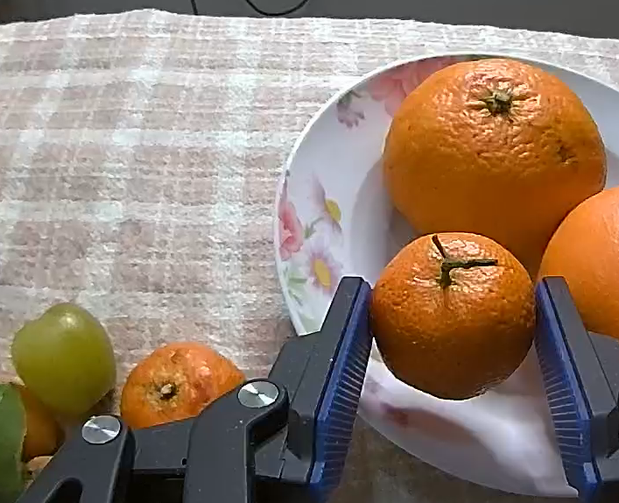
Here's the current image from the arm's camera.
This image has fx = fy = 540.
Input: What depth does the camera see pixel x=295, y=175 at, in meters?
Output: It's 0.171 m away.
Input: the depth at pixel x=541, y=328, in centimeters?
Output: About 10.3 cm from the camera.
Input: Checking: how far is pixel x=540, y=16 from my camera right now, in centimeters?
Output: Roughly 56.4 cm.
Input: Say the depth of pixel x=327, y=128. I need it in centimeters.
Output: The depth is 18.3 cm.
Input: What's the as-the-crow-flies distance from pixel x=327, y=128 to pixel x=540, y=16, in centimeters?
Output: roughly 52.5 cm
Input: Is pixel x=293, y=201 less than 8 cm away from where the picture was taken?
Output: nope
